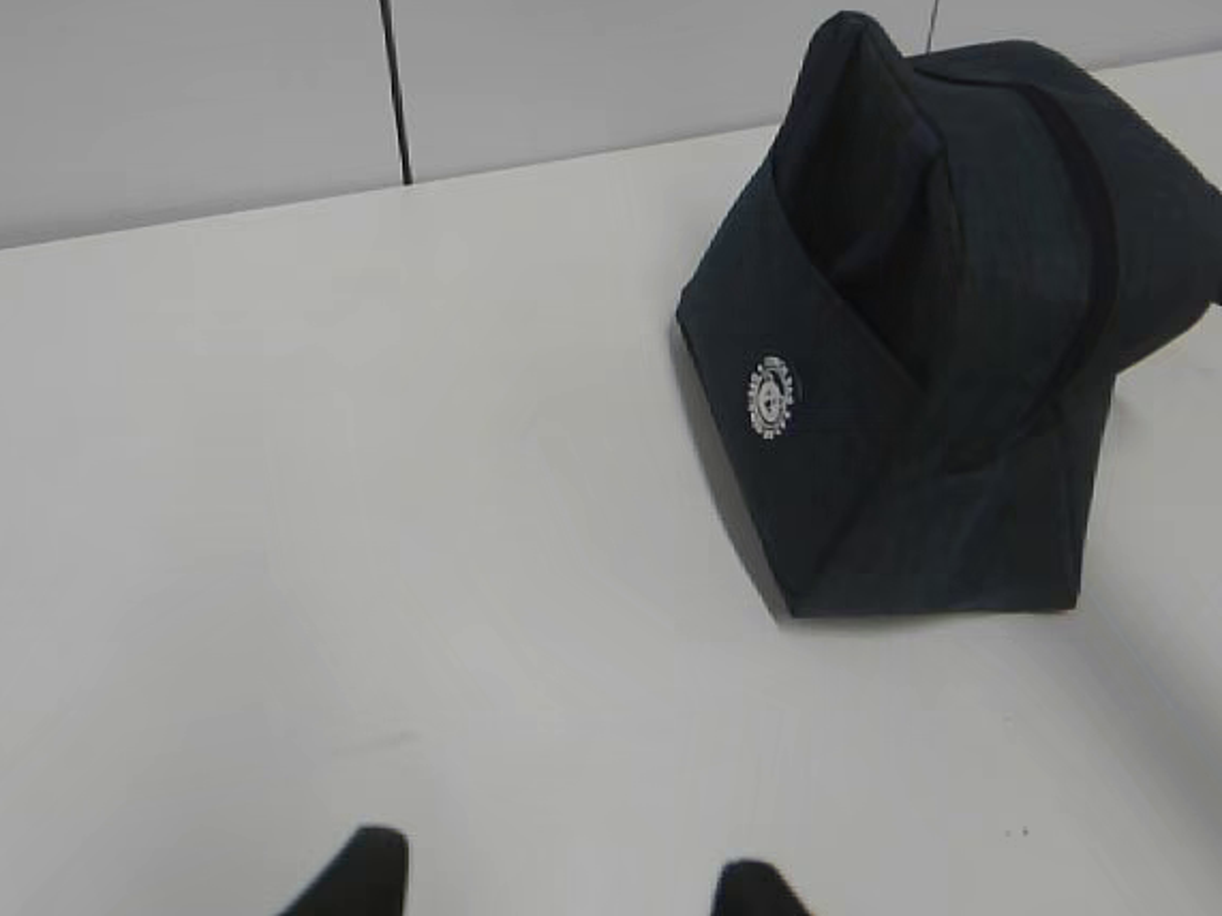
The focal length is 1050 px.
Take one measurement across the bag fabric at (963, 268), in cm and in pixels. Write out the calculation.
Physical size ≈ 24.4 cm
Edges: (799, 616), (1063, 59)
Apparent size = √((1063 - 799)² + (616 - 59)²) = 616 px
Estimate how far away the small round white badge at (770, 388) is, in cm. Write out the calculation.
Physical size ≈ 3.5 cm
Edges: (770, 356), (770, 439)
Apparent size = 439 - 356 = 83 px
Distance from the camera = focal length · physical size / apparent size = 1050 · 3.5 / 83 = 44.3 cm
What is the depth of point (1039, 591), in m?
0.42
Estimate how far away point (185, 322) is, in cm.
59.2
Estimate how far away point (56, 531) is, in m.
0.48
